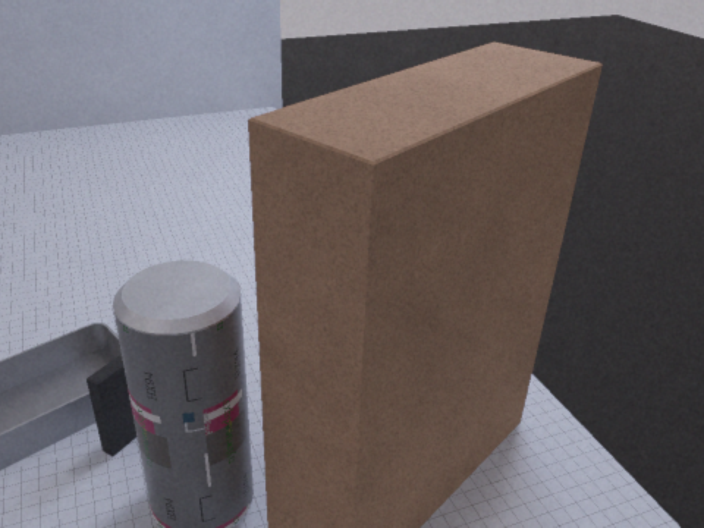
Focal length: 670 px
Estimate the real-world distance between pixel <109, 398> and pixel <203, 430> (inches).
4 in
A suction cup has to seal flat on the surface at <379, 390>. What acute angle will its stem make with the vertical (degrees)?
90°
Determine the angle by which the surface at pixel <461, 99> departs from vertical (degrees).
90°
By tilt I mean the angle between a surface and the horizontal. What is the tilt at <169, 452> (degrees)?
90°
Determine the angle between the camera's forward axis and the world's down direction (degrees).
59°
